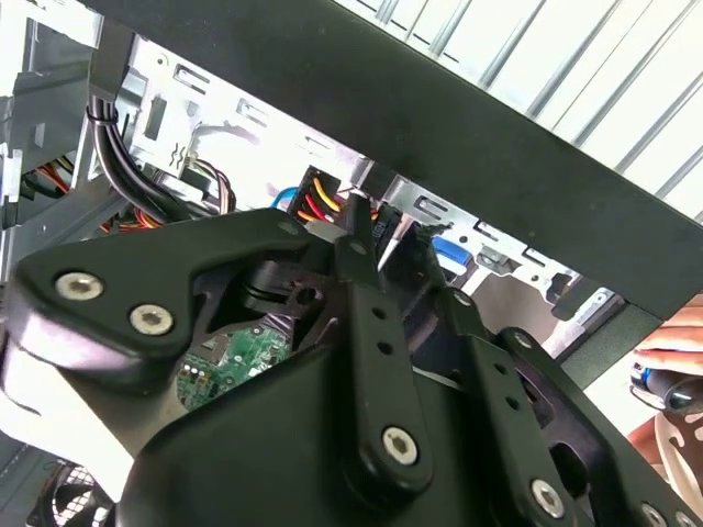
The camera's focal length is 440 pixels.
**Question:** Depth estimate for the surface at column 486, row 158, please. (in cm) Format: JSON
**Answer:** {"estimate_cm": 14.2}

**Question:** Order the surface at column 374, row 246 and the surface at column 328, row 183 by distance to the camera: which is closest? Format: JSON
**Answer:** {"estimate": "surface at column 374, row 246"}

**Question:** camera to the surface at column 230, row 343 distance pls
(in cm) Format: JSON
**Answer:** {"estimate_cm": 40.2}

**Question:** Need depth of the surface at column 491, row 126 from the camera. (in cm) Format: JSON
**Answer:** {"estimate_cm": 13.7}

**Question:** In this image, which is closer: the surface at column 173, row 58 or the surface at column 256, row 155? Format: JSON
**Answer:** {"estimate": "surface at column 173, row 58"}

